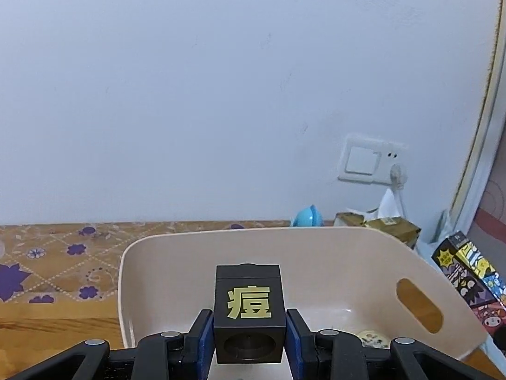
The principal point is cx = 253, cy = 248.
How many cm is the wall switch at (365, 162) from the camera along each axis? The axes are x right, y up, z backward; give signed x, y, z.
(22.6, 14.1, -63.8)
